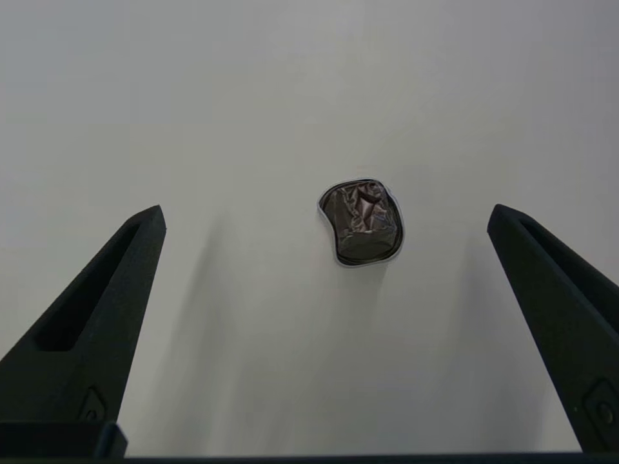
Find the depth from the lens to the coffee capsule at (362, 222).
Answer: Maybe 5.6 inches.
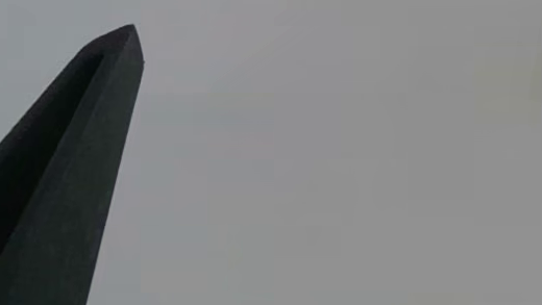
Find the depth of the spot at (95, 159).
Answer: Maybe 3.9 inches.
